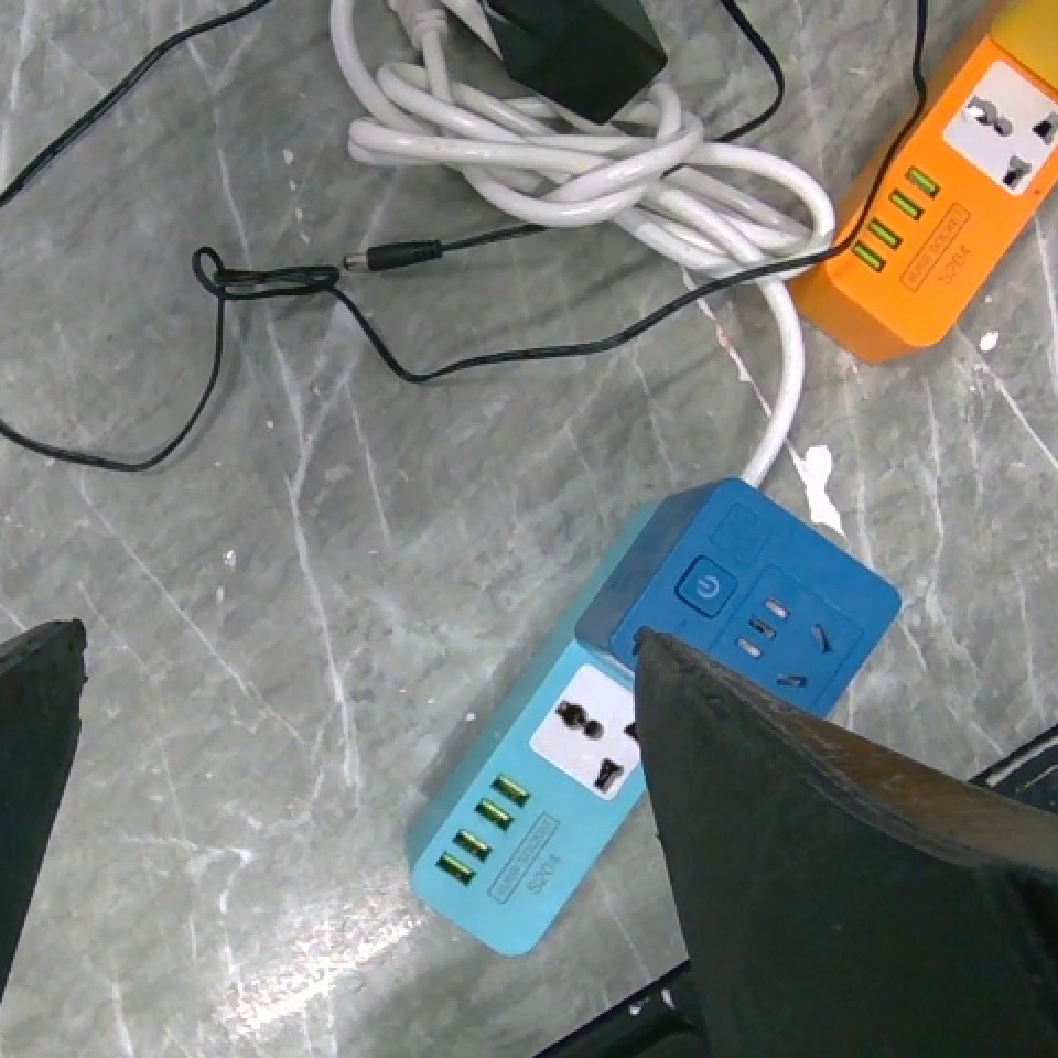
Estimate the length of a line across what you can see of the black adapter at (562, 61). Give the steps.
Real span ~ 5.0 cm
Opposite edges: (503, 61), (664, 61)
Span in the image = 664 - 503 = 161 px
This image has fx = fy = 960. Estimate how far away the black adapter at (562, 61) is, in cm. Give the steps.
Distance from the camera = focal length * real span / span in the image = 960 * 5.0 / 161 = 29.8 cm
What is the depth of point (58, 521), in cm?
33.6
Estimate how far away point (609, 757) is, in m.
0.312
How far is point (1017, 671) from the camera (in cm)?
34.7
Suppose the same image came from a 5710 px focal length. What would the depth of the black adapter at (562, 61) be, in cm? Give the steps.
Distance from the camera = focal length * real span / span in the image = 5710 * 5.0 / 161 = 177.3 cm
